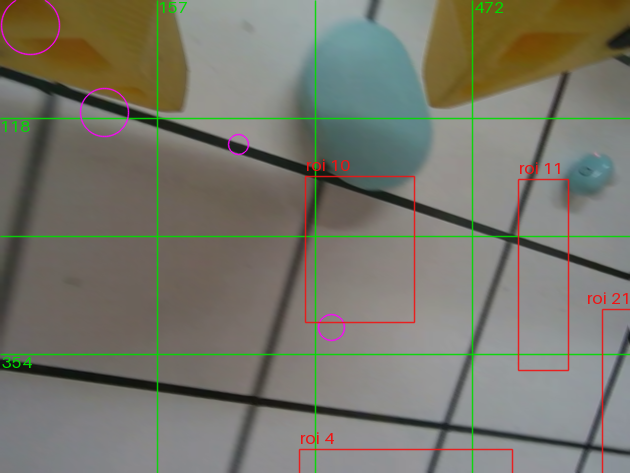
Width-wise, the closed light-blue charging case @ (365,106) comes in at 44 millimeters.
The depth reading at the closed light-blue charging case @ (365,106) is 135 millimeters.
